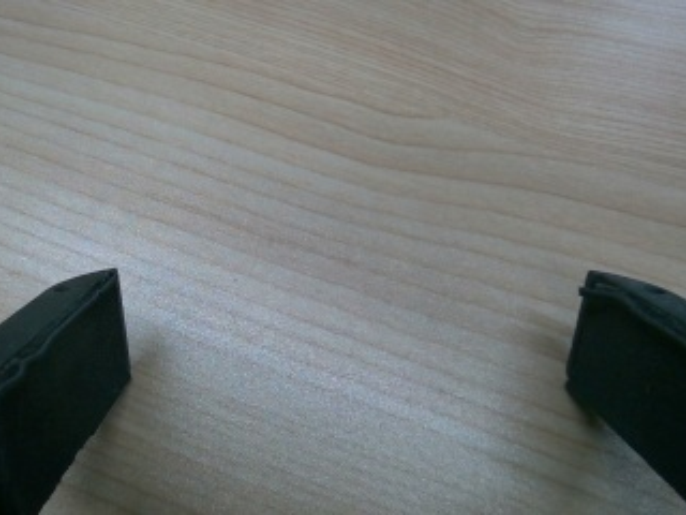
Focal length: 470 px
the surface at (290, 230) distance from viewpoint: 111 mm
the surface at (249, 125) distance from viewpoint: 124 mm
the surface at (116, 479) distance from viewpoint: 84 mm
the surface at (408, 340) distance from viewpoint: 101 mm
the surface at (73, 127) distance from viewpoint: 121 mm
